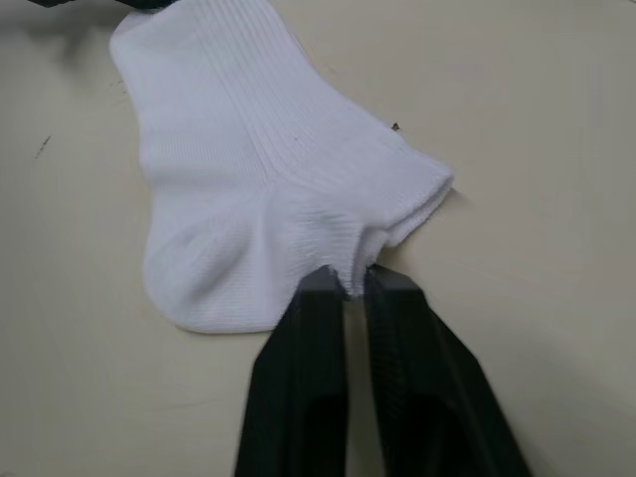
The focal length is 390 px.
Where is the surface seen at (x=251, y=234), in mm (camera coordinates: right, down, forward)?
(-20, -1, 117)

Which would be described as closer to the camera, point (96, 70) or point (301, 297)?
point (301, 297)

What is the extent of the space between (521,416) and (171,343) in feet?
0.29

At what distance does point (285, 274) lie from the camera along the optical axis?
106mm

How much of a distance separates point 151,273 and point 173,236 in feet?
0.04

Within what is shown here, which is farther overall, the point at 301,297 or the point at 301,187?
the point at 301,187

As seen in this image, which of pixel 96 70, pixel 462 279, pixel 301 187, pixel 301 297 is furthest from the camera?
pixel 96 70

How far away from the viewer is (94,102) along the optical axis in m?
0.18

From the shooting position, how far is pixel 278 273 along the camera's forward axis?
107 millimetres

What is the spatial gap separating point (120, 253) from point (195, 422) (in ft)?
0.20

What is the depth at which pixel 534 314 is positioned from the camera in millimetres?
98

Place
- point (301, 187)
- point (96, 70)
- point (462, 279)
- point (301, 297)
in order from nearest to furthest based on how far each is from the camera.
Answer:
point (301, 297) → point (462, 279) → point (301, 187) → point (96, 70)

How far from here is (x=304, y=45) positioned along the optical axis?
17.3 centimetres

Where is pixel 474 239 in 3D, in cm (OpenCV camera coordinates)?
(4.4, 0.1, 10.9)

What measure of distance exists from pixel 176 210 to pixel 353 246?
0.07 m

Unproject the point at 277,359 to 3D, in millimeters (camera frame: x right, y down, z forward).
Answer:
(-7, 21, 69)

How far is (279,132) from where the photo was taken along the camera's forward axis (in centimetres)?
14.2

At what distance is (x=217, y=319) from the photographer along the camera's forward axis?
0.350ft

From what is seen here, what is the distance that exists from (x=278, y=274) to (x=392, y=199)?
1.54 inches

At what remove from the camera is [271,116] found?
5.88 inches

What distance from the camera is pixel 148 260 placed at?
12.3 centimetres

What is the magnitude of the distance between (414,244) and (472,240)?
16 millimetres

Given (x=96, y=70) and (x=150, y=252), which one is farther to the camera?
(x=96, y=70)
